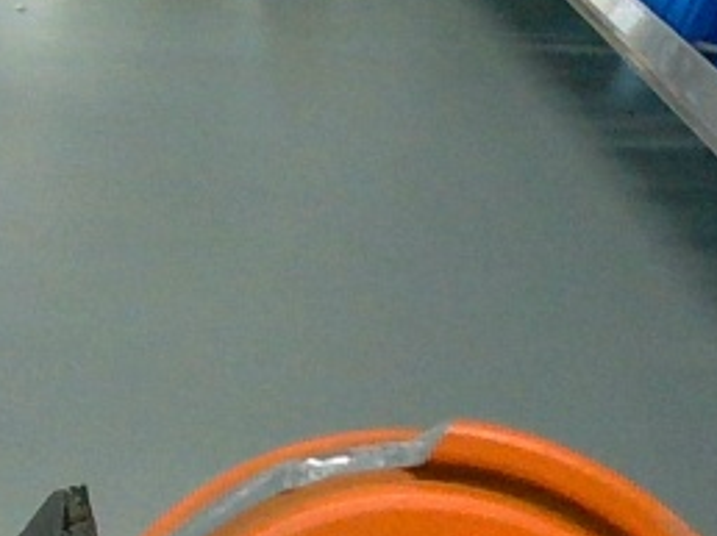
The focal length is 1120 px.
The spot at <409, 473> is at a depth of 3 inches.
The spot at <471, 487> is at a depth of 3 inches.
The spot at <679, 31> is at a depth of 84 inches.
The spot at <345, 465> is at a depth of 3 inches.
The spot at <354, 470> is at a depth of 3 inches.
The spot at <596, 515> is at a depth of 3 inches.
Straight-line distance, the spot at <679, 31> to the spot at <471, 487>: 87 inches.
